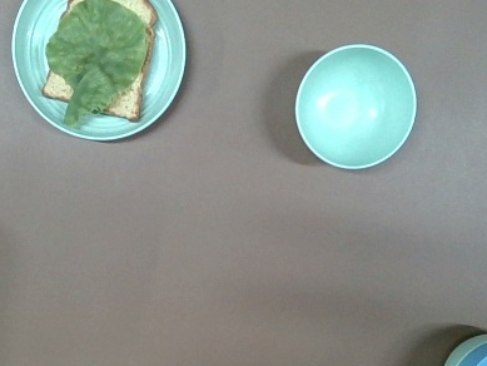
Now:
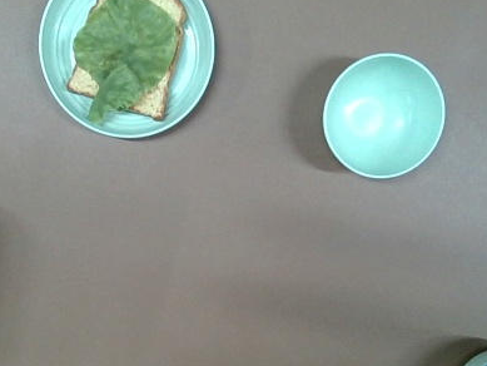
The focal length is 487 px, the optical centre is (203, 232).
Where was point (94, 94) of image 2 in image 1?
[69, 98]
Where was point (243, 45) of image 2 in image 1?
[214, 44]
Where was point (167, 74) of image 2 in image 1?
[140, 75]
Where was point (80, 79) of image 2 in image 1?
[55, 84]
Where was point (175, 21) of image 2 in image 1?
[146, 23]
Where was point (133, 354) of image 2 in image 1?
[120, 354]
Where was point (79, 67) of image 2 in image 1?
[53, 72]
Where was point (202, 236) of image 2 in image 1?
[183, 234]
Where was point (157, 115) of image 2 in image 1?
[132, 117]
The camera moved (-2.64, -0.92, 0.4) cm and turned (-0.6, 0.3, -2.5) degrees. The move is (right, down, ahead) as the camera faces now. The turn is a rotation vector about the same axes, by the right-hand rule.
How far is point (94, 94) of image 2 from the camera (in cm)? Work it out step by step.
Same point in image 1: (69, 98)
Lens distortion: small
With the camera's turn undone = (69, 98) rotated by (0.6, -0.3, 2.5) degrees = (72, 86)
Parallax in x = 72 - 94 = -22 px
Pixels from centre = 72 - 203 = -131 px
Depth = (focal length × move right - pixels from centre × move ahead) / parallax = (487 × (-2.64) - (-131) × 0.4) / (-22) = (-1285.68 - (-52.4)) / (-22) = -1233.28 / (-22) = 56.1 cm
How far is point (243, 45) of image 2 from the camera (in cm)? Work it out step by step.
Same point in image 1: (214, 44)
Lens distortion: small
With the camera's turn undone = (214, 44) rotated by (0.6, -0.3, 2.5) degrees = (220, 39)
Parallax in x = 220 - 243 = -23 px
Pixels from centre = 220 - 203 = 17 px
Depth = (focal length × move right - pixels from centre × move ahead) / parallax = (487 × (-2.64) - 17 × 0.4) / (-23) = (-1285.68 - 6.8) / (-23) = -1292.48 / (-23) = 56.2 cm
